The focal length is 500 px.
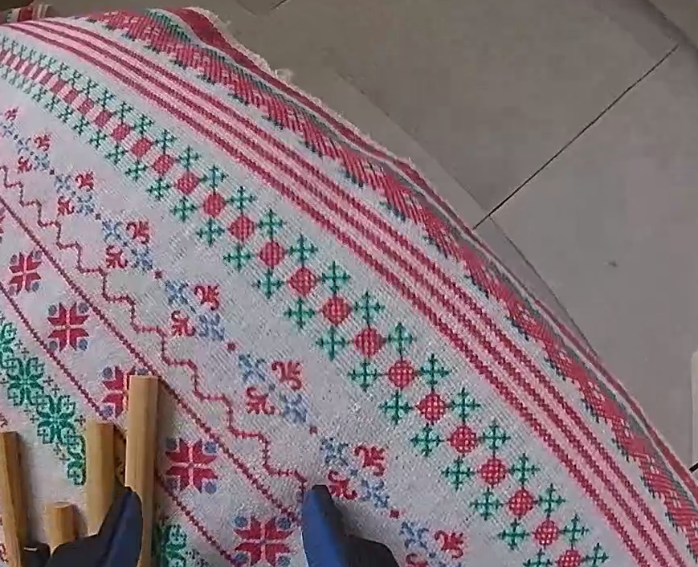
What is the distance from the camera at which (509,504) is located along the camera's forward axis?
11.1 centimetres

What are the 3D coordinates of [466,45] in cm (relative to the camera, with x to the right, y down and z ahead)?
(12.3, -22.9, 43.0)

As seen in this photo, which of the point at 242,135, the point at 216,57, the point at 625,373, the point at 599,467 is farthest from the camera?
the point at 625,373

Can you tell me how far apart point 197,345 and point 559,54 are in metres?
0.463

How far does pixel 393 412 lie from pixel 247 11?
480mm

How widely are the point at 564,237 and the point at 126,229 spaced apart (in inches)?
13.95

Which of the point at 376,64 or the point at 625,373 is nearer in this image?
the point at 625,373

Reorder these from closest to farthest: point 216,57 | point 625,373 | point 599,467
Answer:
point 599,467 < point 216,57 < point 625,373

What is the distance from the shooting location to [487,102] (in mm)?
417

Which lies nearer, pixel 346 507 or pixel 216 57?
pixel 346 507

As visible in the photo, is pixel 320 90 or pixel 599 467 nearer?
pixel 599 467

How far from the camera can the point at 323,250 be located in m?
0.129

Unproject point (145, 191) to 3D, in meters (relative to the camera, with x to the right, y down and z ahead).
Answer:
(-0.059, -0.029, 0.138)

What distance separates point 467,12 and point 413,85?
11.6 cm

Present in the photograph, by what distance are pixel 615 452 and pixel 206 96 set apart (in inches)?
6.11

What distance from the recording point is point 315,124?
0.151 m

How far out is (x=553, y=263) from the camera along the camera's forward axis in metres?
0.385

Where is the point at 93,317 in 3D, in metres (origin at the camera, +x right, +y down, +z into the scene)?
(-0.074, 0.008, 0.131)

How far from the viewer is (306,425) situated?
12.0 cm

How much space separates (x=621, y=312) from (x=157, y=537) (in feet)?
1.270

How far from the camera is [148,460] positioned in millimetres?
118

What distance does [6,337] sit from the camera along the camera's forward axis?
0.438 feet

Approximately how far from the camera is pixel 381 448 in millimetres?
117
